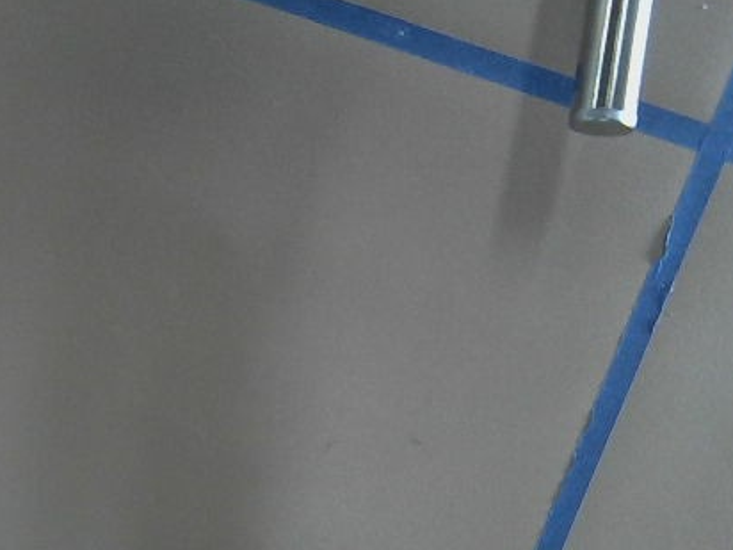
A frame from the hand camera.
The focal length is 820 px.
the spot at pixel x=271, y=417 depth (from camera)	307 millimeters
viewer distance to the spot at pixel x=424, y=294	304 millimeters
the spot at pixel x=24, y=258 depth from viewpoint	300 millimeters
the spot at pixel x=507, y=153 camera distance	301 millimeters
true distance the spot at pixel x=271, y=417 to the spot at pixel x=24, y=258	110 millimeters
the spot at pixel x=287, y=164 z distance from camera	299 millimeters
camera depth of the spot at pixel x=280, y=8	294 millimeters
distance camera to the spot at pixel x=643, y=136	301 millimeters
